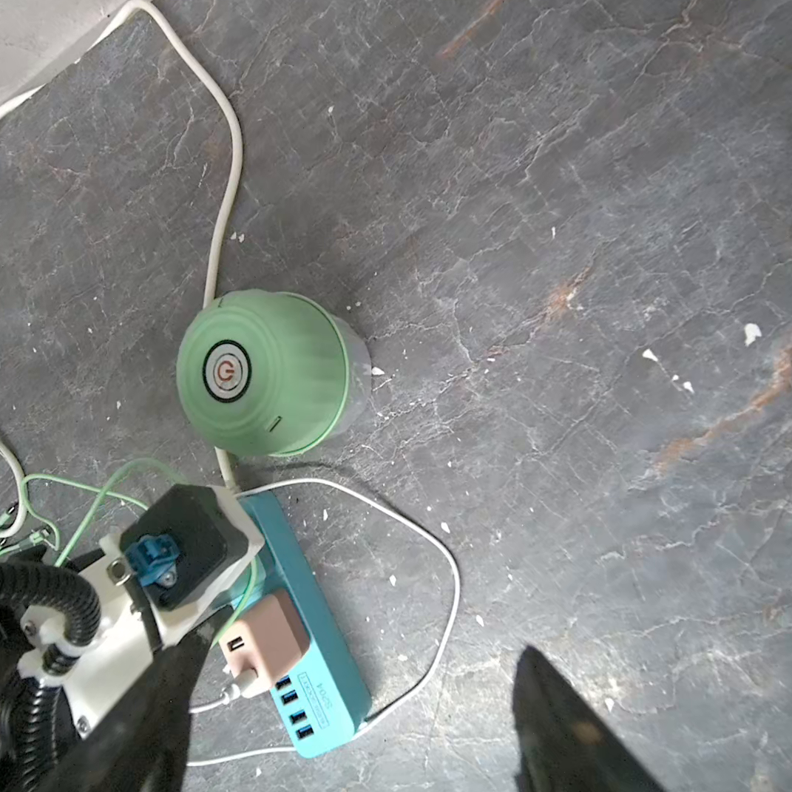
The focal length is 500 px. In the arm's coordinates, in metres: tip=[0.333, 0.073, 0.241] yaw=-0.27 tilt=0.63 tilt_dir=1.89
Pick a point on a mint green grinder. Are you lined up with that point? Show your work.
Mint green grinder: at (264, 370)
Spot straight below the gripper: (497, 492)
Offset right in the picture: about -0.094 m
Offset up in the picture: about 0.063 m
Picture right, in the arm's axes = (cos(yaw), sin(yaw)) = (cos(-0.27), sin(-0.27)) = (0.964, -0.267)
Picture up, in the arm's axes = (-sin(yaw), cos(yaw)) = (0.267, 0.964)
Move = offset right * picture right + offset up * picture up = -0.094 * (0.964, -0.267) + 0.063 * (0.267, 0.964) = (-0.074, 0.086) m
Target = tip + move = (0.333, 0.073) + (-0.074, 0.086) = (0.259, 0.159) m
Length of the move = sqrt((-0.074)^2 + 0.086^2) = 0.113 m
Lined up (within 0.02 m)? 0.113 >= 0.02, so no
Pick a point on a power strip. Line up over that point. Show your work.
Power strip: at (327, 679)
Spot straight below the gripper: (497, 492)
Offset right in the picture: about -0.101 m
Offset up in the picture: about -0.112 m
Picture right, in the arm's axes = (cos(yaw), sin(yaw)) = (cos(-0.27), sin(-0.27)) = (0.964, -0.267)
Picture up, in the arm's axes = (-sin(yaw), cos(yaw)) = (0.267, 0.964)
Move = offset right * picture right + offset up * picture up = -0.101 * (0.964, -0.267) + (-0.112) * (0.267, 0.964) = (-0.127, -0.081) m
Target = tip + move = (0.333, 0.073) + (-0.127, -0.081) = (0.206, -0.008) m
Length of the move = sqrt((-0.127)^2 + (-0.081)^2) = 0.151 m
Lined up already (within 0.02 m)? 0.151 >= 0.02, so no
